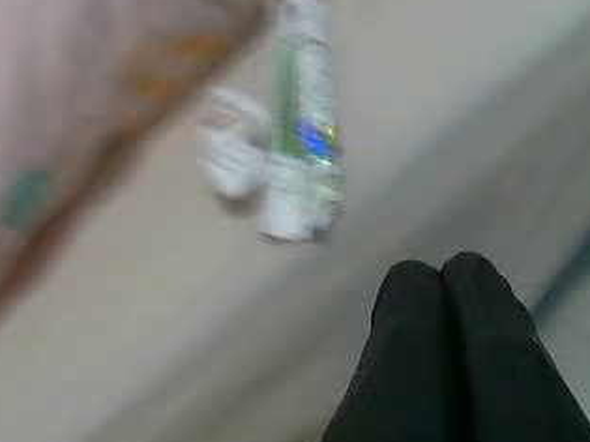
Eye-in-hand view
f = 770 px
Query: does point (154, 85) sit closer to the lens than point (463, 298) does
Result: no
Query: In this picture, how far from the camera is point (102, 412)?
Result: It's 43.7 cm away.
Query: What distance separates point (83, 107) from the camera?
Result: About 41.5 cm from the camera.
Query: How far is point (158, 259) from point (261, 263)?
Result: Best guess: 5.6 cm.
